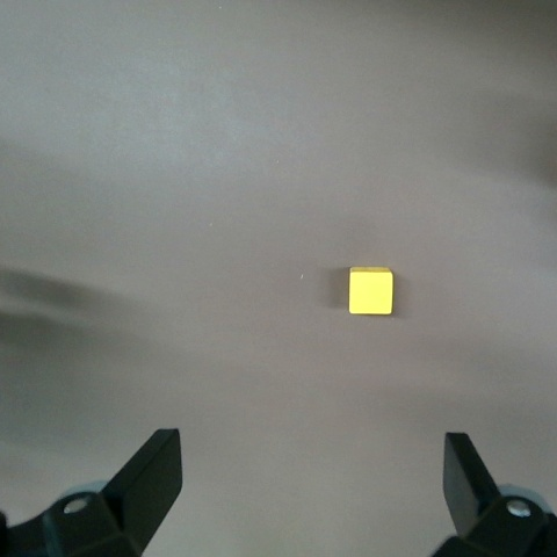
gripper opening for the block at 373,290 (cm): 5.2
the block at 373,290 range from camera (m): 0.519
